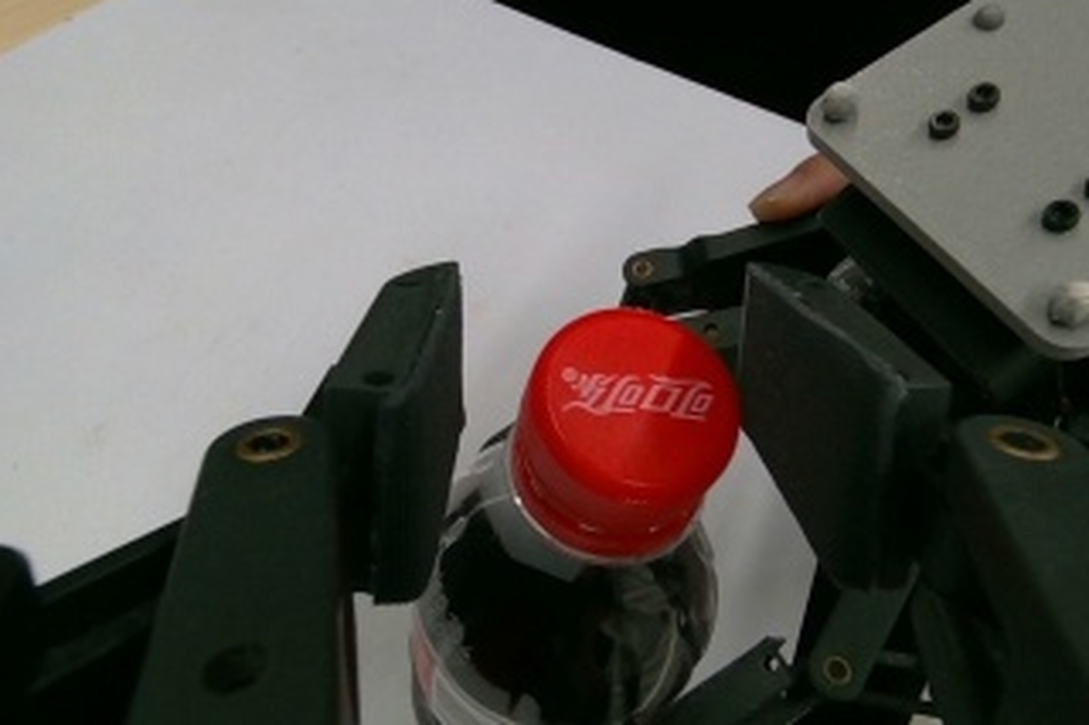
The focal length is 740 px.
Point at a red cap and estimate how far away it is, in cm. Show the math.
Position in the image: (627, 427)
Edges: (526, 401), (723, 467)
Size in the image = √((723 - 526)² + (467 - 401)²) = 208 px
Physical size ≈ 2.6 cm
Distance from the camera = focal length · physical size / size in the image = 740 · 2.6 / 208 = 9.2 cm
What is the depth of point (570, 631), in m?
0.13
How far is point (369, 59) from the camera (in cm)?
45.7
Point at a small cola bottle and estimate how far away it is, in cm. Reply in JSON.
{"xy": [566, 604], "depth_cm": 12.7}
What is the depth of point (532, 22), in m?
0.51
